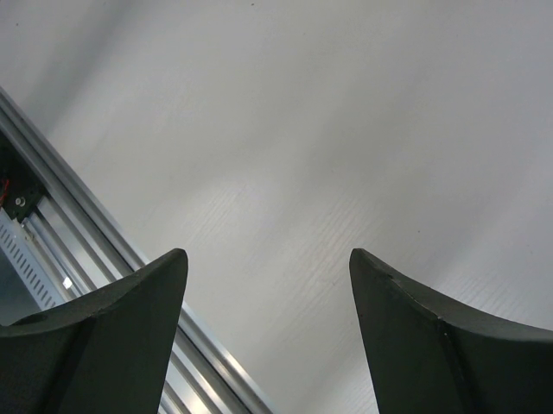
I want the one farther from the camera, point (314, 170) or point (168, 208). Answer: Point (168, 208)
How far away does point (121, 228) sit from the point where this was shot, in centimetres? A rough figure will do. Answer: 42 centimeters
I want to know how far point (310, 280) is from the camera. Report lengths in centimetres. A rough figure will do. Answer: 33 centimeters
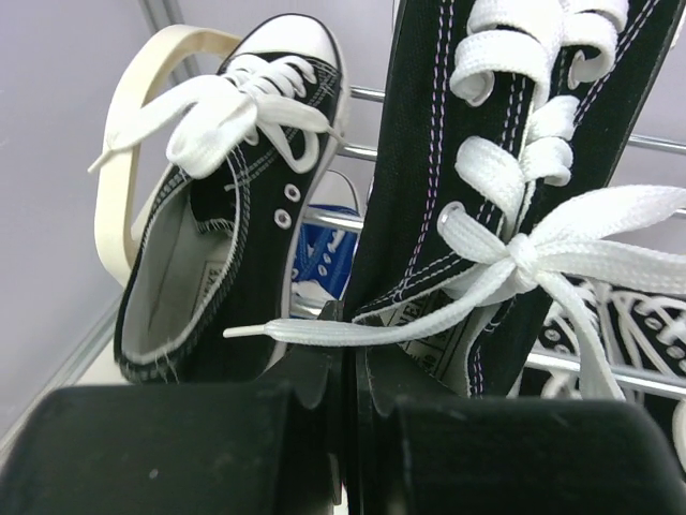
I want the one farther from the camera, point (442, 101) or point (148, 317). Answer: Point (148, 317)
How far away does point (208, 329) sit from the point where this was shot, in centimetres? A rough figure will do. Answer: 15 centimeters
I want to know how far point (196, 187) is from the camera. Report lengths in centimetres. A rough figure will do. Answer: 18 centimeters
